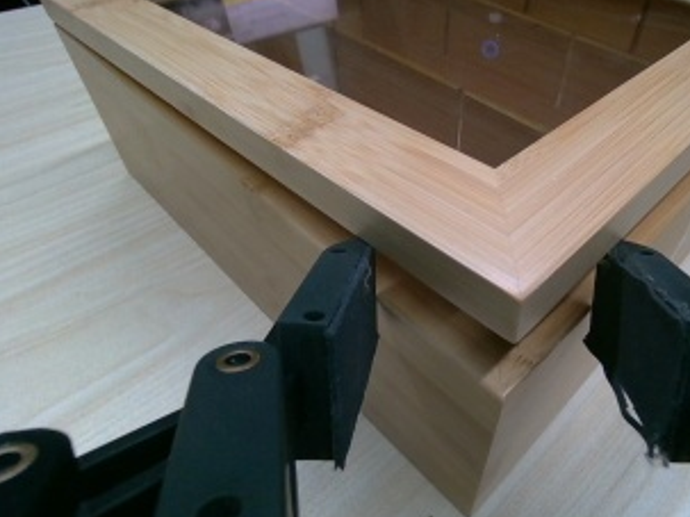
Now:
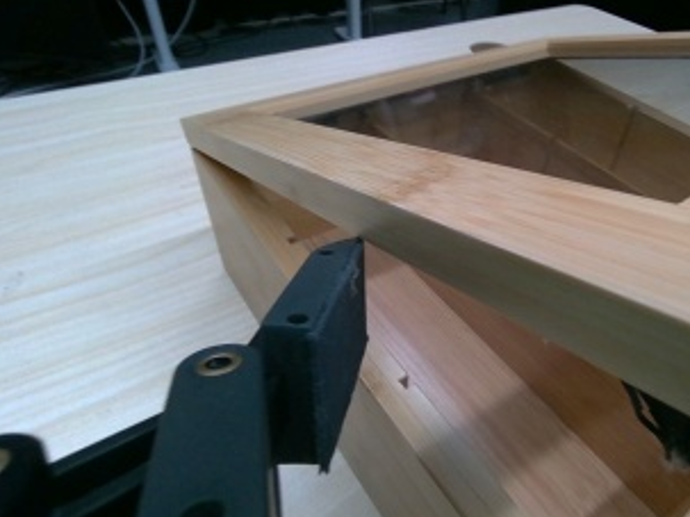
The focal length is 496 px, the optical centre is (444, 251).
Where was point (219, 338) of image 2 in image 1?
[127, 232]
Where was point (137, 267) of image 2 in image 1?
[31, 181]
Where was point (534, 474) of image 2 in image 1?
hidden
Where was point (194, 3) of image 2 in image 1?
out of view
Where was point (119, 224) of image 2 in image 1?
[5, 145]
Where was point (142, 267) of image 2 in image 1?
[36, 181]
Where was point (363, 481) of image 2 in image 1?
hidden
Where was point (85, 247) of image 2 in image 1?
out of view
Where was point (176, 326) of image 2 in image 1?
[79, 228]
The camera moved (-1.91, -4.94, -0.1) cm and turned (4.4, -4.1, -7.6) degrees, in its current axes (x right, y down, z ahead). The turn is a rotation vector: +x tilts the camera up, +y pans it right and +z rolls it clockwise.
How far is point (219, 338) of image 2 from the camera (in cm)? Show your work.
In image 1: (127, 232)
Lens distortion: small
Without the rotation = (127, 232) rotated by (-4.4, 4.1, 7.6) degrees = (178, 232)
Parallax in y = 232 - 338 = -106 px
Pixels from centre = 232 - 251 = -19 px
Depth = (focal length * move down - pixels from centre * move ahead) / parallax = (496 * (-4.94) - (-19) * (-0.1)) / (-106) = (-2450.24 - 1.9) / (-106) = -2452.14 / (-106) = 23.1 cm
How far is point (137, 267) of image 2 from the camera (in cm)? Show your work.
In image 1: (31, 181)
Lens distortion: small
Without the rotation = (31, 181) rotated by (-4.4, 4.1, 7.6) degrees = (101, 174)
Parallax in y = 174 - 267 = -93 px
Pixels from centre = 174 - 251 = -77 px
Depth = (focal length * move down - pixels from centre * move ahead) / parallax = (496 * (-4.94) - (-77) * (-0.1)) / (-93) = (-2450.24 - 7.7) / (-93) = -2457.94 / (-93) = 26.4 cm
